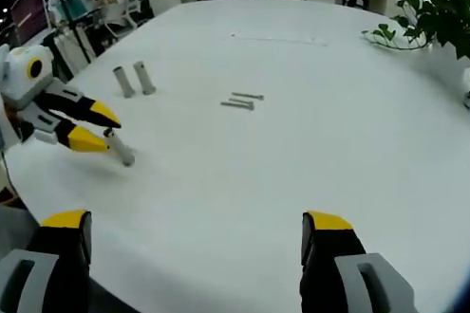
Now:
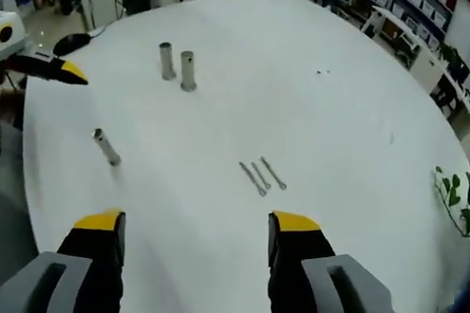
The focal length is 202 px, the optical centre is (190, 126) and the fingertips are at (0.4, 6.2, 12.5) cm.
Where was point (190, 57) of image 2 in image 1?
[142, 64]
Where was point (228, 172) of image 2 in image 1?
[217, 117]
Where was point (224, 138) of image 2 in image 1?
[199, 100]
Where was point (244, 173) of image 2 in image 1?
[228, 106]
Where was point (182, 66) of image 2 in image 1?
[138, 76]
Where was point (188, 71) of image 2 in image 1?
[144, 78]
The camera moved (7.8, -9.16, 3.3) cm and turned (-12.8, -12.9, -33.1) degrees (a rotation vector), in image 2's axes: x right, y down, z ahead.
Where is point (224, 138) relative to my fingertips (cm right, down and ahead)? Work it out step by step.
Same point in image 1: (199, 100)
Lens distortion: small
Without the rotation = (199, 100) rotated by (12.8, 12.9, 33.1) degrees = (273, 76)
Parallax in y = 76 − 138 = -62 px
Pixels from centre = 76 − 126 = -50 px
Depth = (focal length × move down − pixels from centre × move ahead) ÷ parallax = (202 × (-9.16) − (-50) × 3.3) ÷ (-62) = (-1850.32 − (-165)) ÷ (-62) = -1685.32 ÷ (-62) = 27.2 cm
Right of the camera ≈ 4.7 cm
Down from the camera ≈ 1.7 cm
From the fingertips = (right, down, depth) − fingertips = (4.7, 1.7, 27.2) − (0.4, 6.2, 12.5) = (4.3, -4.5, 14.7) cm
If I closed now, would that point be between the fingertips? no
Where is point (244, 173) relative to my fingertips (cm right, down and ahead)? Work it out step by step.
Same point in image 1: (228, 106)
Lens distortion: small
Without the rotation = (228, 106) rotated by (12.8, 12.9, 33.1) degrees = (297, 99)
Parallax in y = 99 − 173 = -74 px
Pixels from centre = 99 − 126 = -27 px
Depth = (focal length × move down − pixels from centre × move ahead) ÷ parallax = (202 × (-9.16) − (-27) × 3.3) ÷ (-74) = (-1850.32 − (-89.1)) ÷ (-74) = -1761.22 ÷ (-74) = 23.8 cm
Right of the camera ≈ 6.6 cm
Down from the camera ≈ 5.8 cm
From the fingertips = (right, down, depth) − fingertips = (6.6, 5.8, 23.8) − (0.4, 6.2, 12.5) = (6.2, -0.4, 11.3) cm
If I closed now, would that point be between the fingertips? no
